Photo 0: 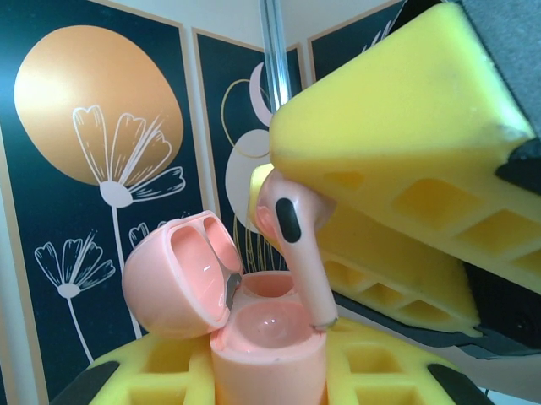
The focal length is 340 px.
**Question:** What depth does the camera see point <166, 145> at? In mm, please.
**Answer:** 621 millimetres

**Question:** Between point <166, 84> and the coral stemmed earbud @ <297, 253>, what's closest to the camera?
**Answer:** The coral stemmed earbud @ <297, 253>

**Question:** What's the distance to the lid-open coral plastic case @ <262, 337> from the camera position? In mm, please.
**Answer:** 65 millimetres

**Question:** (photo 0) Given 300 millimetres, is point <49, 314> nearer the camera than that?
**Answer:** No

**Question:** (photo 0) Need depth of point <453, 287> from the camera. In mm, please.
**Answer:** 83 millimetres

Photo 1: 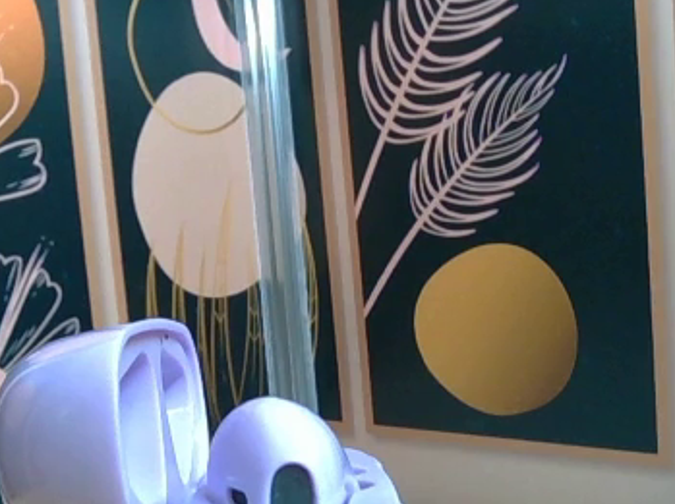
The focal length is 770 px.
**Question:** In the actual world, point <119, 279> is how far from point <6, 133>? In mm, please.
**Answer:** 174 millimetres

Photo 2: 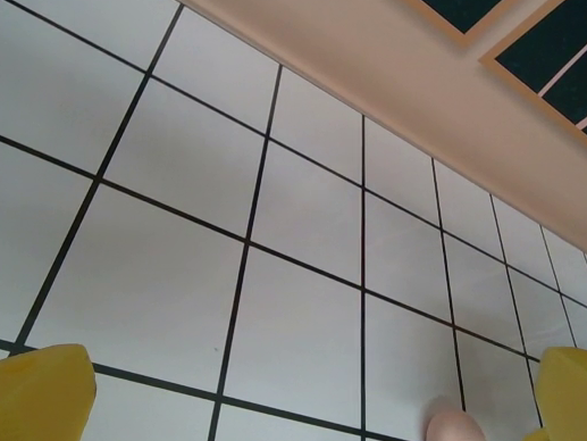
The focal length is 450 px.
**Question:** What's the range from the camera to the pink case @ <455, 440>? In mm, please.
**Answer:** 300 millimetres

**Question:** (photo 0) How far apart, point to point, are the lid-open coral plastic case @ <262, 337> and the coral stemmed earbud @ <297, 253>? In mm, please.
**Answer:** 20 millimetres

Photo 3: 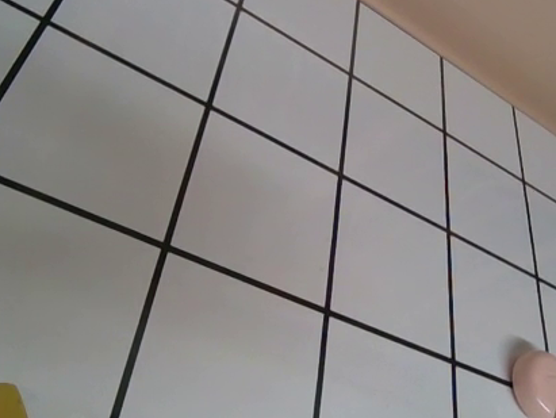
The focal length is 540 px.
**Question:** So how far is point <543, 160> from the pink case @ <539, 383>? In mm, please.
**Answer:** 260 millimetres

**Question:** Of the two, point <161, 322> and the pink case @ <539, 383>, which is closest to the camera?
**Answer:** Point <161, 322>

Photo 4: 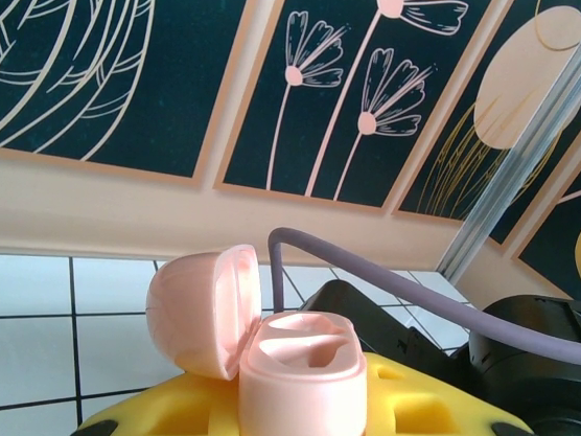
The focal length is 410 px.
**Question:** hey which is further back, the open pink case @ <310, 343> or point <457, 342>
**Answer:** Point <457, 342>

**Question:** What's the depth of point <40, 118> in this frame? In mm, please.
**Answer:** 440 millimetres

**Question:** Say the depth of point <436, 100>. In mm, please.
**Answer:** 658 millimetres

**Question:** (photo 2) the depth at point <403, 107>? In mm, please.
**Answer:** 484 millimetres

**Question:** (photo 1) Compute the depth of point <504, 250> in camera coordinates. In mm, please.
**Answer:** 792 millimetres

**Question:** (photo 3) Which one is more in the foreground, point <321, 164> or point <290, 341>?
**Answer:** Point <290, 341>

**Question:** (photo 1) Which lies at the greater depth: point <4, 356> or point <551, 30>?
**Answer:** Point <551, 30>

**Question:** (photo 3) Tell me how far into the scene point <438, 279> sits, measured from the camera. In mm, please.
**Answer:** 368 millimetres

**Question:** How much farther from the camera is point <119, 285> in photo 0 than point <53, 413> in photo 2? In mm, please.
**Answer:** 459 millimetres

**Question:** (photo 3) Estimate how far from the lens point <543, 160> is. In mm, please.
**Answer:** 528 millimetres

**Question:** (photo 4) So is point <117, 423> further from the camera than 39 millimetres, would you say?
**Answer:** Yes

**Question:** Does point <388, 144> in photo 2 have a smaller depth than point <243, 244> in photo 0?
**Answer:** Yes

